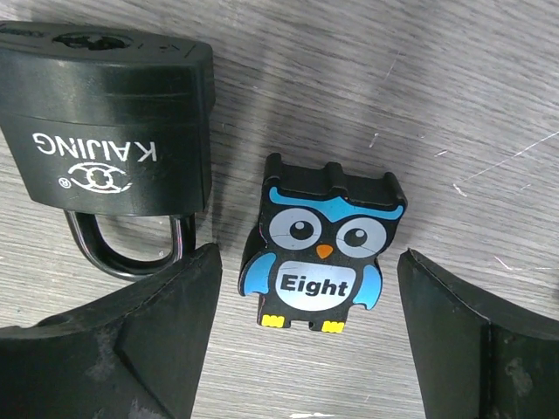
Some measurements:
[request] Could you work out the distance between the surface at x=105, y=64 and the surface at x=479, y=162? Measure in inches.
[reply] approximately 4.8 in
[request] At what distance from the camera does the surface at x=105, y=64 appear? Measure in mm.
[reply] approximately 91 mm
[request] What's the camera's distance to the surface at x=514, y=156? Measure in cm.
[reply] approximately 13.0 cm
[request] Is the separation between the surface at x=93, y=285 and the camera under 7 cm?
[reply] no
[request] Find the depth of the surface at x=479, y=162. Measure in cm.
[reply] approximately 13.2 cm
